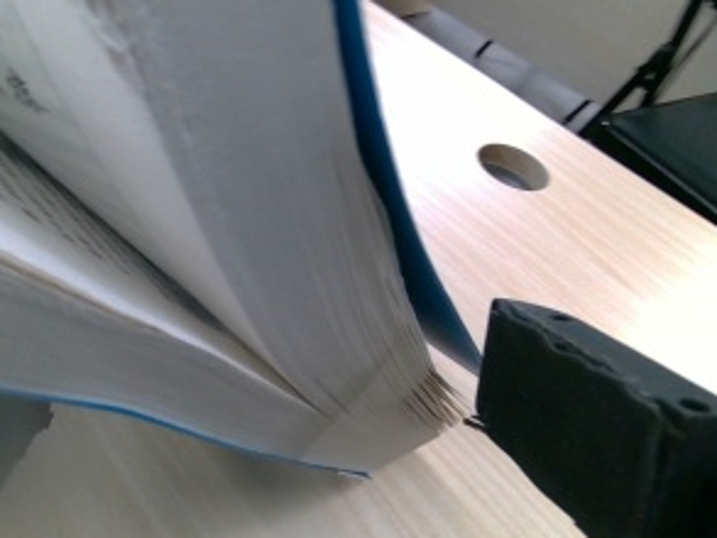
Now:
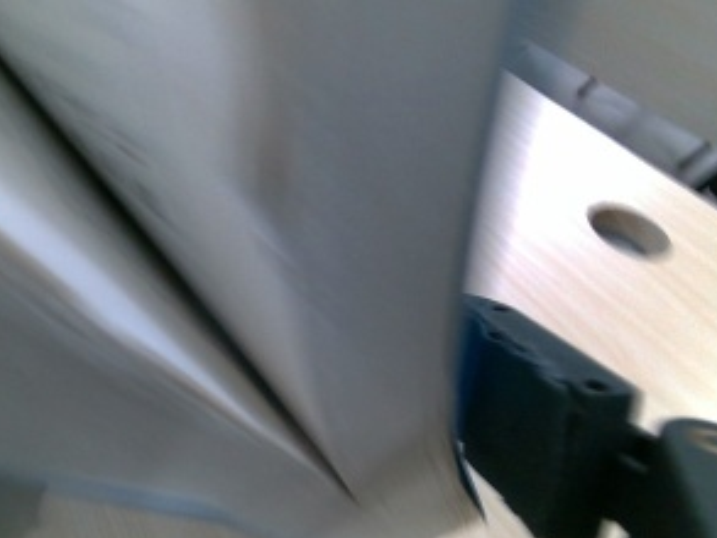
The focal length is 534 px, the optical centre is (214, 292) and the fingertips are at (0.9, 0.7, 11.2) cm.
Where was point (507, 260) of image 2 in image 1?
[412, 203]
